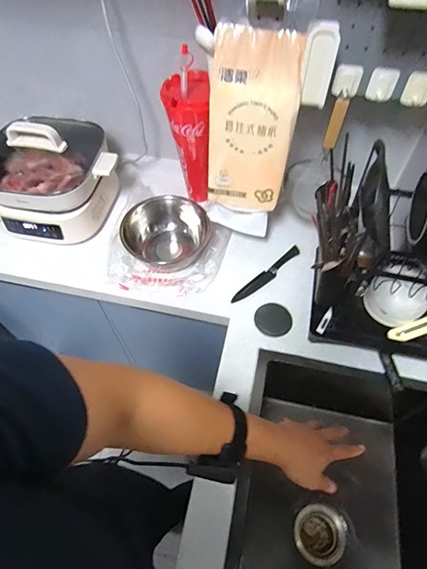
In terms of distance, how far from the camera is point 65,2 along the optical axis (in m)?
0.86

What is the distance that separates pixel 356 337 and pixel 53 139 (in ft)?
2.65

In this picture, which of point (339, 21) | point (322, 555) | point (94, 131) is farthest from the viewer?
point (94, 131)

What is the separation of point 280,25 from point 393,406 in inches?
32.03

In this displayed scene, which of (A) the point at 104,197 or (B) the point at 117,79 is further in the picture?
(B) the point at 117,79

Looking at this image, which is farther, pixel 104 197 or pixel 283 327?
pixel 104 197

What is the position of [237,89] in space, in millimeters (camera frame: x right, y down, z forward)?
(41, -333, 616)

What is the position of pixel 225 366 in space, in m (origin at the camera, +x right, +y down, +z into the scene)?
(0.024, 0.170, 0.745)

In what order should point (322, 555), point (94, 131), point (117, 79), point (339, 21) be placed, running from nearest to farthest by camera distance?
1. point (339, 21)
2. point (322, 555)
3. point (94, 131)
4. point (117, 79)

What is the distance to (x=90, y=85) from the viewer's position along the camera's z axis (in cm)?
106.4

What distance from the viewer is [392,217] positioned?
66.8 centimetres

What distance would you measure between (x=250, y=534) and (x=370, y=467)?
0.32 metres

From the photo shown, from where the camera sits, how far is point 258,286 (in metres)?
0.85

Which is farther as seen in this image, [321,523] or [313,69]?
[321,523]

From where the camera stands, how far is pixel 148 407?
36.7 centimetres

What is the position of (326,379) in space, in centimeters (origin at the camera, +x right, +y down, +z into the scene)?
(27.4, 23.1, 87.4)

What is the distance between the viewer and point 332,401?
89.4 cm

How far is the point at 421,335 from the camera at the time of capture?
2.356ft

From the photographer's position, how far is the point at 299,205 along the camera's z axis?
839 mm

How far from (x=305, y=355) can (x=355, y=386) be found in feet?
0.66

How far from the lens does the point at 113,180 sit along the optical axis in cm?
96.0

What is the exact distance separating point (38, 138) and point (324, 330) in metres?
0.79

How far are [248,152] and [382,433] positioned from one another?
2.410ft
